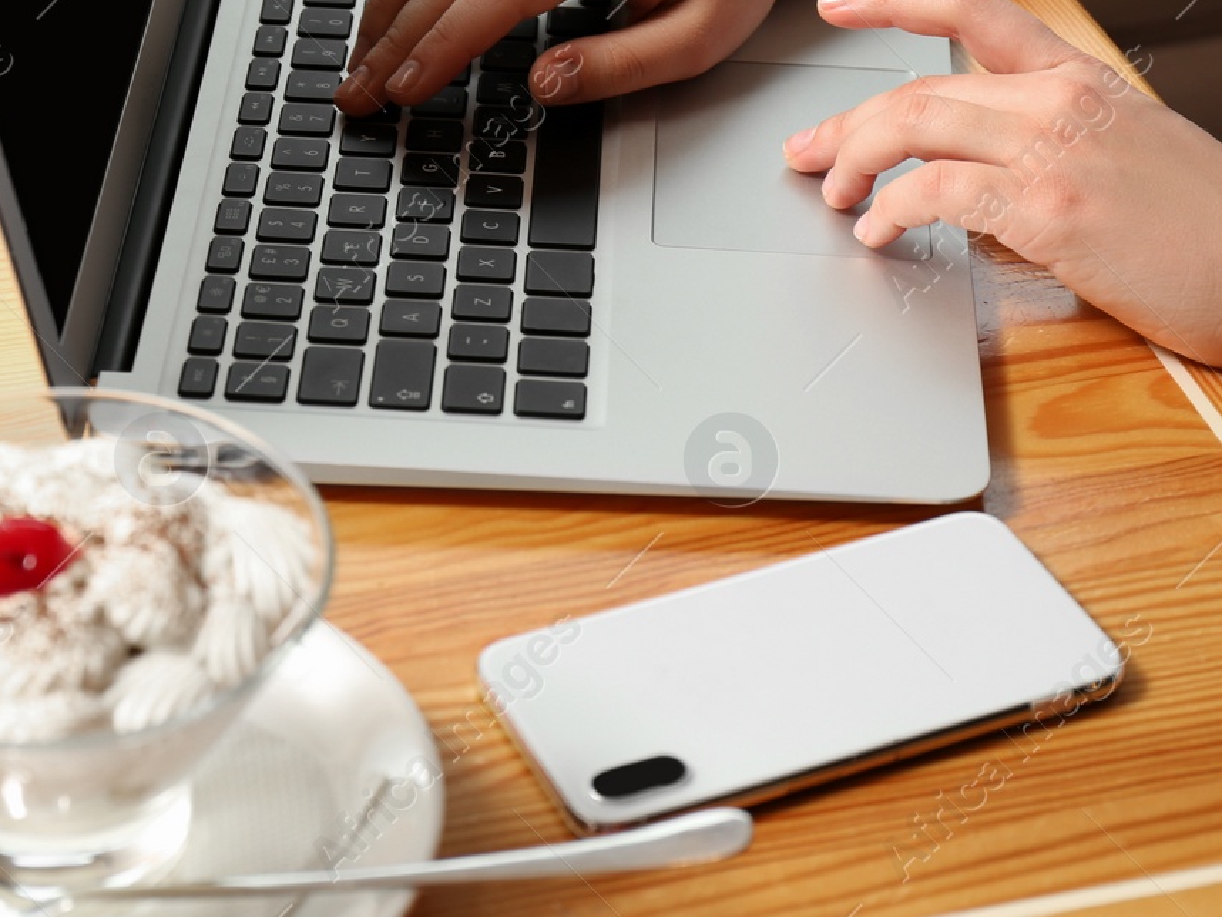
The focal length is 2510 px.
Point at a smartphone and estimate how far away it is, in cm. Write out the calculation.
Position in the image: (795, 672)
Opposite edges: (512, 731), (1085, 612)
Size in pixels = √((1085 − 512)² + (731 − 612)²) = 585 px
Actual size ≈ 12.8 cm
Distance from the camera = focal length × actual size ÷ size in pixels = 2510 × 12.8 ÷ 585 = 54.9 cm
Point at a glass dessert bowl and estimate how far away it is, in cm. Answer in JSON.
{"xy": [54, 612], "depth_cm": 48.0}
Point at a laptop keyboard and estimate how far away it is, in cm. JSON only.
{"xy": [393, 214], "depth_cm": 65.5}
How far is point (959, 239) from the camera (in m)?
0.651
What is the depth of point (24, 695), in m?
0.471
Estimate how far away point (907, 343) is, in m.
0.619
